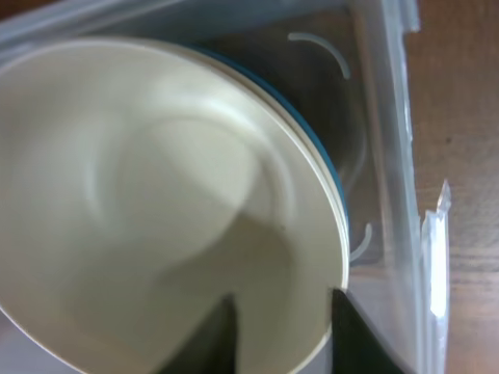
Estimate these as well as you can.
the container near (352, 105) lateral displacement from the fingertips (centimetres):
right 4.3
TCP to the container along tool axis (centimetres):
11.8
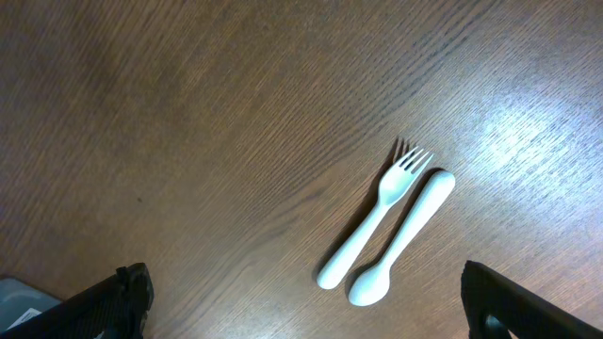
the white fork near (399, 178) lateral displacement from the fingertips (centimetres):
right 8.2
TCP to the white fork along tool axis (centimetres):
15.7
